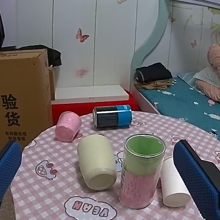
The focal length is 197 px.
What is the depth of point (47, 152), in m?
0.481
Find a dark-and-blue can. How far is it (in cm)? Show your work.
Location: (112, 116)
Edge pixels: (93, 118), (132, 116)
Span in pixels = √((132 − 93)² + (118 − 116)²) = 39 px
Physical span ≈ 11.8 cm
Distance from the camera = focal length × physical span / span in pixels = 197 × 11.8 / 39 = 59.6 cm
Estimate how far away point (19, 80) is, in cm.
110.0
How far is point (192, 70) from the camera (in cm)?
207.4
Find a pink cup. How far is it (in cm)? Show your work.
Location: (68, 126)
Edge pixels: (61, 141), (74, 112)
Span in pixels = √((74 − 61)² + (141 − 112)²) = 32 px
Physical span ≈ 8.9 cm
Distance from the camera = focal length × physical span / span in pixels = 197 × 8.9 / 32 = 54.8 cm
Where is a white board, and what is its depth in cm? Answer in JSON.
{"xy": [93, 98], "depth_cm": 166.1}
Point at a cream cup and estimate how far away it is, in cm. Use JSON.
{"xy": [96, 165], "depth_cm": 34.8}
